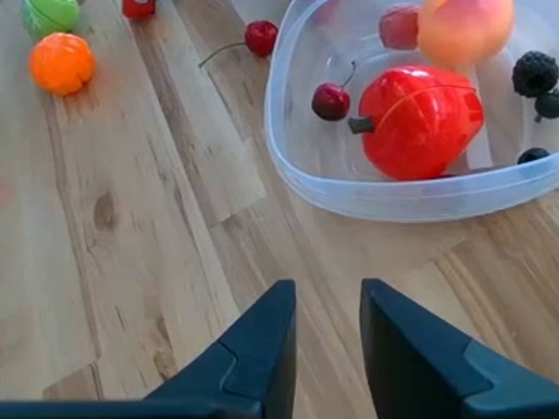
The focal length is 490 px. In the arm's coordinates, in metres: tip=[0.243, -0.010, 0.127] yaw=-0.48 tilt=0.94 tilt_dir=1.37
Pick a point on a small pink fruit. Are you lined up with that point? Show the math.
Small pink fruit: at (399, 20)
Going straight down, the gripper lands at: (414, 403)
Error right in the picture ≈ 0.024 m (measured parallel to the ground, though from here the point appears left of the landing spot)
Error up in the picture ≈ 0.231 m
Picture right, in the arm's axes = (cos(yaw), sin(yaw)) = (cos(-0.48), sin(-0.48)) = (0.887, -0.462)
Picture up, in the arm's axes = (-sin(yaw), cos(yaw)) = (0.462, 0.887)
Move = error right * picture right + error up * picture up = 0.024 * (0.887, -0.462) + 0.231 * (0.462, 0.887) = (0.128, 0.194) m
Goal = tip + move = (0.243, -0.010) + (0.128, 0.194) = (0.371, 0.184) m
Length of the move = sqrt(0.128^2 + 0.194^2) = 0.232 m
Lined up (within 0.02 m)? 0.232 >= 0.02, so no
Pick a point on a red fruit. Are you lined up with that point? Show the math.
Red fruit: at (422, 109)
Going straight down, the gripper lands at: (414, 403)
Error right in the picture ≈ 0.027 m
Error up in the picture ≈ 0.132 m
Picture right, in the arm's axes = (cos(yaw), sin(yaw)) = (cos(-0.48), sin(-0.48)) = (0.887, -0.462)
Picture up, in the arm's axes = (-sin(yaw), cos(yaw)) = (0.462, 0.887)
Move = error right * picture right + error up * picture up = 0.027 * (0.887, -0.462) + 0.132 * (0.462, 0.887) = (0.085, 0.105) m
Goal = tip + move = (0.243, -0.010) + (0.085, 0.105) = (0.328, 0.095) m
Length of the move = sqrt(0.085^2 + 0.105^2) = 0.135 m
Lined up (within 0.02 m)? 0.135 >= 0.02, so no
